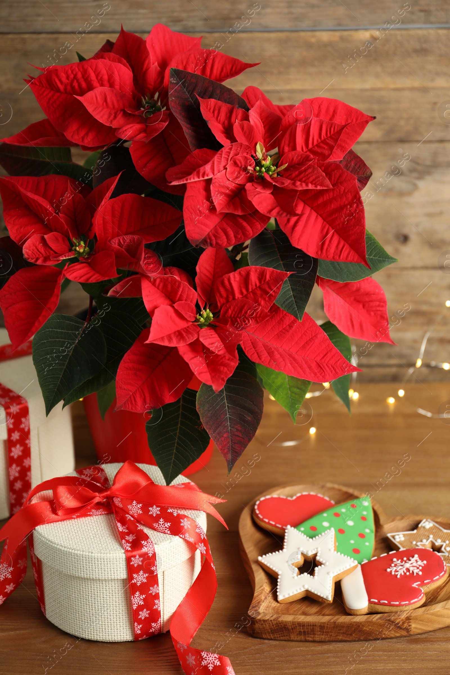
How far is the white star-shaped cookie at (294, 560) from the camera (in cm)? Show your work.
Edges: (258, 562), (357, 562)
Physical span ≈ 8.2 cm
Span in pixels = 357 - 258 = 99 px
Focal length ≈ 1440 px
Distance = focal length * physical span / span in pixels = 1440 * 8.2 / 99 = 119.3 cm
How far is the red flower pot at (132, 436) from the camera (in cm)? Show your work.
Edges: (83, 405), (209, 460)
Physical span ≈ 12.5 cm
Span in pixels = sqrt((209 - 83)^2 + (460 - 405)^2) = 137 px
Distance = focal length * physical span / span in pixels = 1440 * 12.5 / 137 = 131.4 cm
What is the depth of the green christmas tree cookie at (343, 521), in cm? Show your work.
Edges: (296, 528), (374, 528)
Physical span ≈ 6.7 cm
Span in pixels = 374 - 296 = 78 px
Distance = focal length * physical span / span in pixels = 1440 * 6.7 / 78 = 123.7 cm
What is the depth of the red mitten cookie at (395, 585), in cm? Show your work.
Edges: (342, 590), (447, 577)
Physical span ≈ 8.7 cm
Span in pixels = sqrt((447 - 342)^2 + (590 - 577)^2) = 106 px
Distance = focal length * physical span / span in pixels = 1440 * 8.7 / 106 = 118.2 cm
